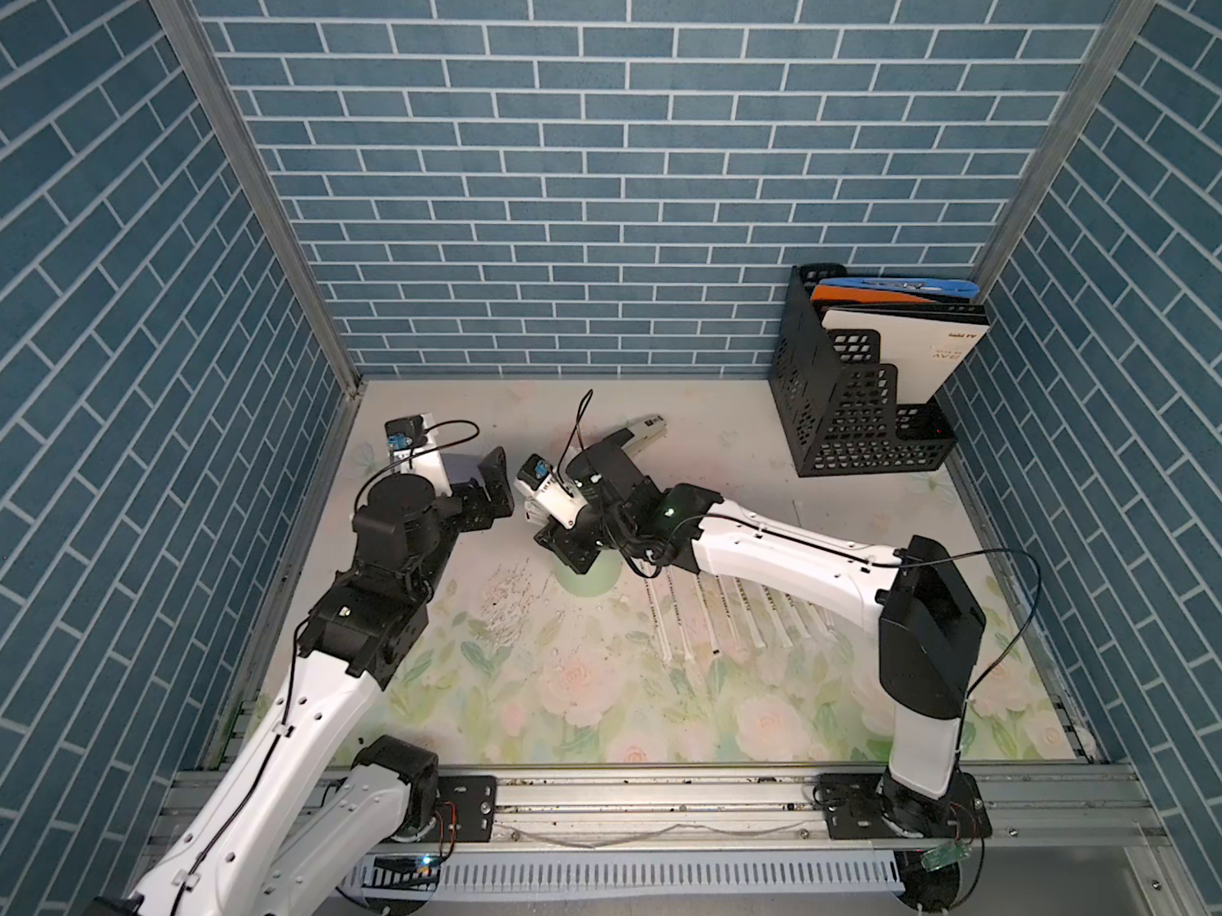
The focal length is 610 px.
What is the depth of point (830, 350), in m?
0.931
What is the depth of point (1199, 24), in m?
0.697
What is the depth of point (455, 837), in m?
0.728
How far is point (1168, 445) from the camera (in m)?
0.729
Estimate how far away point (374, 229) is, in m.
1.015
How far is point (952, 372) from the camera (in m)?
0.996
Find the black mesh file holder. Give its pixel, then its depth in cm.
(838, 409), 94.1 cm
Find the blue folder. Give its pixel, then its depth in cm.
(929, 288), 96.5 cm
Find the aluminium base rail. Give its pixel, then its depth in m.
(1087, 810), 0.772 m
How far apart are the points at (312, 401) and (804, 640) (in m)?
0.959
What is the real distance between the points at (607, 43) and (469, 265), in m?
0.426
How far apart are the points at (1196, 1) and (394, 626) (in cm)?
110.2
